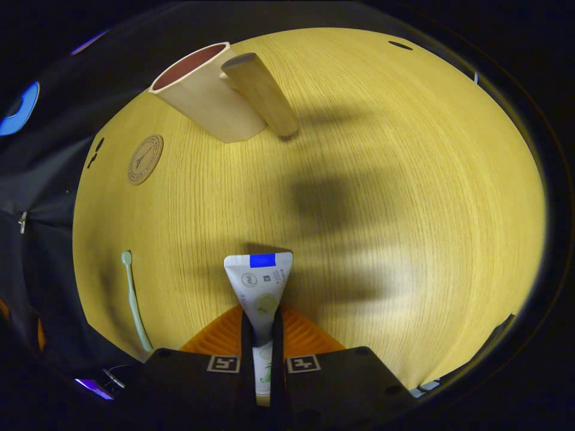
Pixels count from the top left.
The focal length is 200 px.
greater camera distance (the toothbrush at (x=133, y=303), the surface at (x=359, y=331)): The toothbrush at (x=133, y=303)
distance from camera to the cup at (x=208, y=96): 10.1 cm
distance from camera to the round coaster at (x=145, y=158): 21.9 cm
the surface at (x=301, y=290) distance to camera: 13.1 cm
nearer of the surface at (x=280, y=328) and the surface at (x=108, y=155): The surface at (x=280, y=328)
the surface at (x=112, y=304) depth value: 19.5 cm
